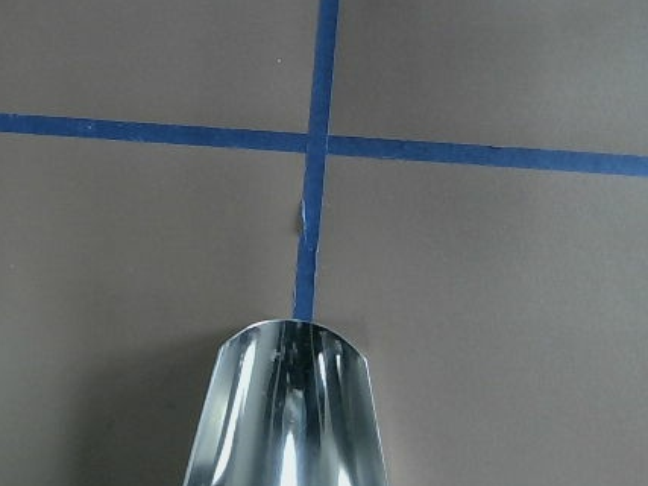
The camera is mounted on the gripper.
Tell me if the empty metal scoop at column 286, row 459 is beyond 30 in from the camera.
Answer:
nope
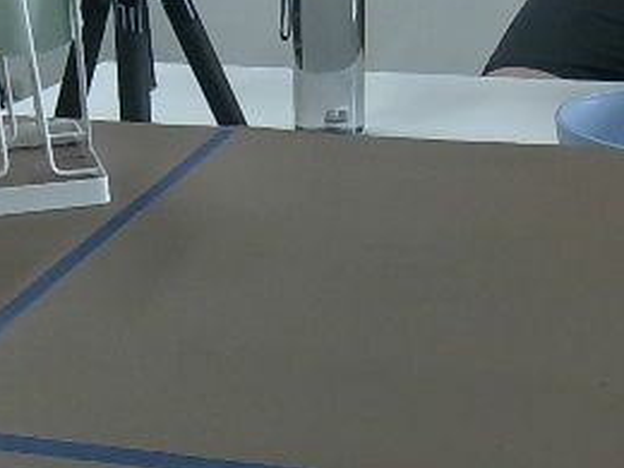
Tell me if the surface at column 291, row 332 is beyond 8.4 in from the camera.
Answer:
yep
